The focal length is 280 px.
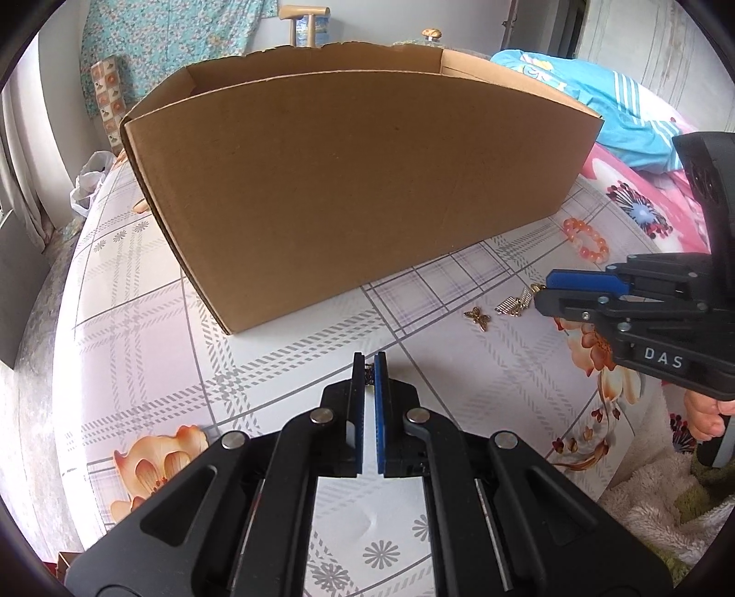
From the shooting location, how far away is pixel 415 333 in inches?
5.70

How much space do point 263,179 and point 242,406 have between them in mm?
99

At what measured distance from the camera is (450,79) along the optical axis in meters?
0.07

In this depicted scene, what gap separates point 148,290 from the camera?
14.4cm

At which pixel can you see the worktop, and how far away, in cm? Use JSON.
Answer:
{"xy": [285, 340], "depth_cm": 13.6}

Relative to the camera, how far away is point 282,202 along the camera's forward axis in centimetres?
9.0

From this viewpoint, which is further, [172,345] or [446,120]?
[172,345]

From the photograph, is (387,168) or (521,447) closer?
(521,447)

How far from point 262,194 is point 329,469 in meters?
0.09

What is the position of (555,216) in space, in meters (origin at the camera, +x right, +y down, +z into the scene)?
(0.183, -0.075, 0.228)

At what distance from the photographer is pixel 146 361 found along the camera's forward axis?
117 mm

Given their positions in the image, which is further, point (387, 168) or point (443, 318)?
point (443, 318)

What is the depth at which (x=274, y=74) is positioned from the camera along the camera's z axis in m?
0.20

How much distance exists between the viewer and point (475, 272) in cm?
17.4

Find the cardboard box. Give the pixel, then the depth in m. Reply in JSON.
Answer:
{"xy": [349, 184], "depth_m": 0.097}

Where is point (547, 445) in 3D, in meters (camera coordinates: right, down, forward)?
(0.092, 0.079, 0.109)

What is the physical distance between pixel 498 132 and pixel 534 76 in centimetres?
65.7

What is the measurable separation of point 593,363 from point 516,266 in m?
0.09

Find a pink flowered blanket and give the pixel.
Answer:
(643,202)

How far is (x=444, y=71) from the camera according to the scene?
26.4 centimetres
